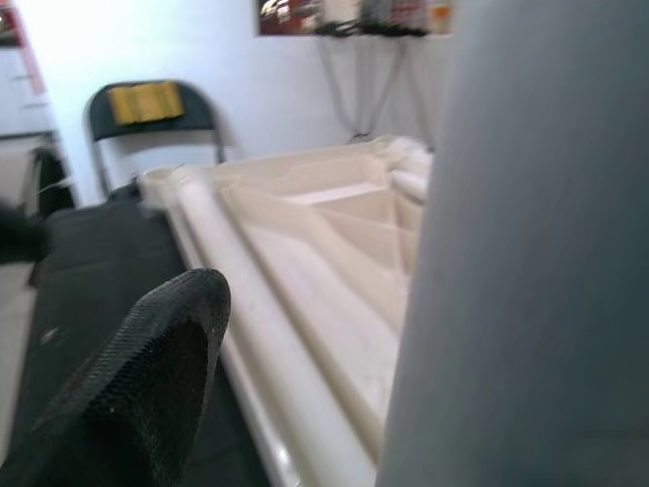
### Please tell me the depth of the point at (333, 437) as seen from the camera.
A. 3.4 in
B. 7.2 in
B. 7.2 in

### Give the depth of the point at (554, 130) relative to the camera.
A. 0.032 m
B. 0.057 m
B. 0.057 m

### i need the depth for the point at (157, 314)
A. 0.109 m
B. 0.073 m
B. 0.073 m

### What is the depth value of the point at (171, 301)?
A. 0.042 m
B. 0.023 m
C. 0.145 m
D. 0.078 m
D. 0.078 m

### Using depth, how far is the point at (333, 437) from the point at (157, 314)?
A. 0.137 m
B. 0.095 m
A. 0.137 m

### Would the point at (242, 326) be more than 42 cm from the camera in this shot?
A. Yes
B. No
B. No

